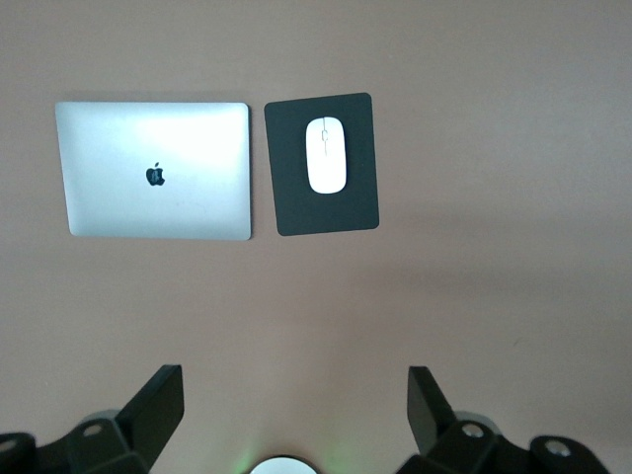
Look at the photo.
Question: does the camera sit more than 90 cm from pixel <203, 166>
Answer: no

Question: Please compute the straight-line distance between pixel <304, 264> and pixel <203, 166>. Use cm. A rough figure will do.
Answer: 22 cm

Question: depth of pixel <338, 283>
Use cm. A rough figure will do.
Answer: 64 cm

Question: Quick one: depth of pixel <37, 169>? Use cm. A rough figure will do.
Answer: 62 cm

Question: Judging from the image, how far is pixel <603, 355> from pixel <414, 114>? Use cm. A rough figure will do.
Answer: 52 cm

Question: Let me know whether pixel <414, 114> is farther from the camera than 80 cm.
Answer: no

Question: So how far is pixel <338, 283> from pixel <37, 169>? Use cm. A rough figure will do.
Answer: 53 cm

